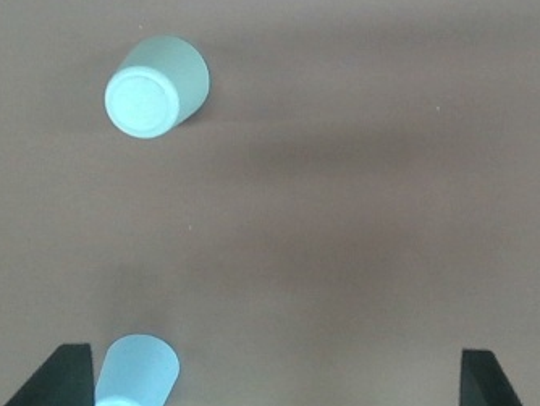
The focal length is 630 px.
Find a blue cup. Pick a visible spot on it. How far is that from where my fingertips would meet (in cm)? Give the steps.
Where the fingertips would meet: at (283, 363), depth ≈ 16.4 cm
Blue cup: at (160, 84), depth ≈ 46.4 cm
Forward = object depth - fingertip depth = 46.4 - 16.4 = 30.0 cm
Right of the fingertips ≈ -11.0 cm
Down from the fingertips ≈ -9.7 cm
Total distance = √(forward² + right² + down²) = √(30.0² + (-11.0)² + (-9.7)²) = 33.4 cm
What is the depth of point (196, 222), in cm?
58.9
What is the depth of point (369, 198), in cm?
58.2
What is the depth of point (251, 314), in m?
0.622
